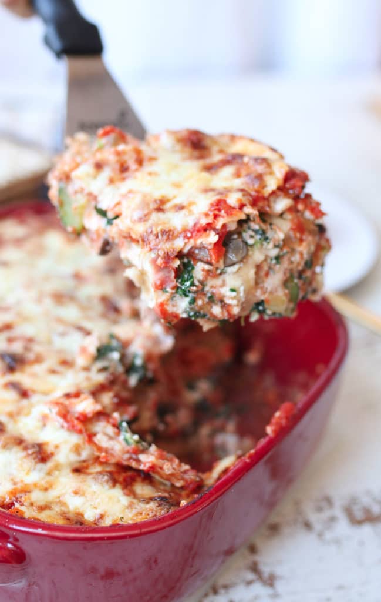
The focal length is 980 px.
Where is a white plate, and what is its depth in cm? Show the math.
Pixel: (347, 241)
Endpoints: (336, 193), (355, 283)
Apparent span = √((355 − 336)² + (283 − 193)²) = 92 px
Real span ≈ 5.4 cm
Distance = focal length × real span / apparent span = 980 × 5.4 / 92 = 57.5 cm
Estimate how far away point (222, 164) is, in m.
0.400
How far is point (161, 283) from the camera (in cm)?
37.0
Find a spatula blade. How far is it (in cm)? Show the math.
Pixel: (96, 99)
Endpoints: (66, 57), (140, 138)
Apparent span = √((140 − 66)² + (138 − 57)²) = 110 px
Real span ≈ 5.5 cm
Distance = focal length × real span / apparent span = 980 × 5.5 / 110 = 49.0 cm
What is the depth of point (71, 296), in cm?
45.4
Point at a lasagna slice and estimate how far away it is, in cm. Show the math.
Pixel: (195, 221)
Endpoints: (56, 166), (320, 269)
Apparent span = √((320 − 56)² + (269 − 166)²) = 283 px
Real span ≈ 11.1 cm
Distance = focal length × real span / apparent span = 980 × 11.1 / 283 = 38.4 cm
